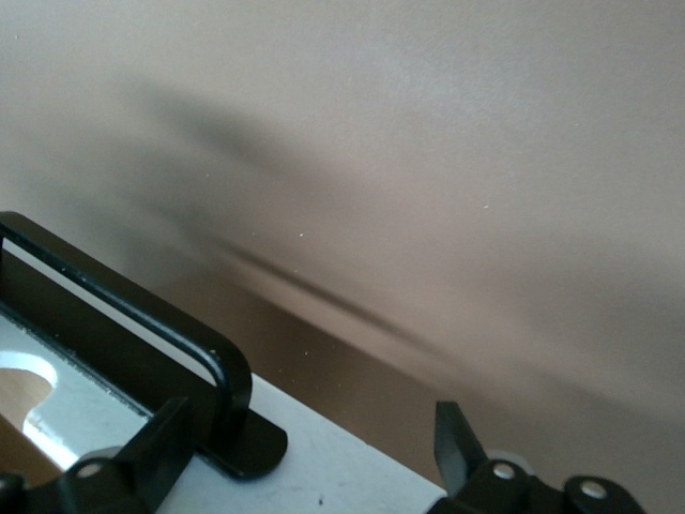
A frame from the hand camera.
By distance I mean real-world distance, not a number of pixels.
From the point at <587, 258> to the point at <550, 116> it is 79 mm.
From the lens, the point at <550, 116> is about 218 mm away.
The distance between the lens and the point at <239, 172> is 305 mm.
The point at <633, 203> has a depth from the camera of 211 mm.
The depth at the point at <260, 467> is 139 mm.
Looking through the camera, the point at <587, 258> is about 224 mm away.
Measured from the camera, the point at <325, 494> is 142 mm away.
Between the point at <260, 467> and the point at <633, 203>, the distance is 214 mm.
